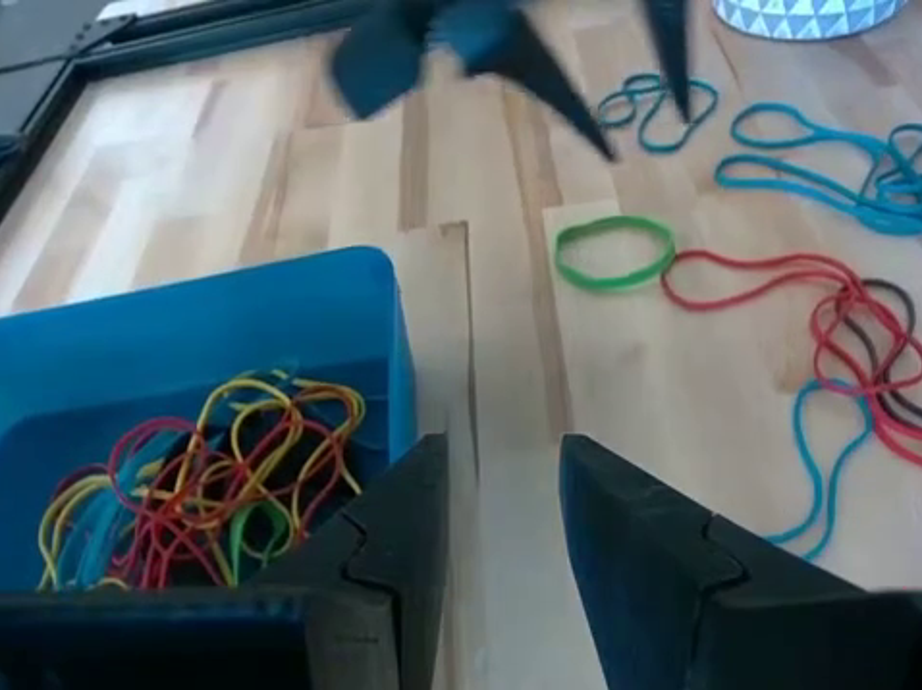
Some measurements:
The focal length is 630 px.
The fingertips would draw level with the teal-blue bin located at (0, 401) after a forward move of 0.207 m.
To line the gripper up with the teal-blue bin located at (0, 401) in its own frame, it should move 0.252 m to the left and 0.083 m down.
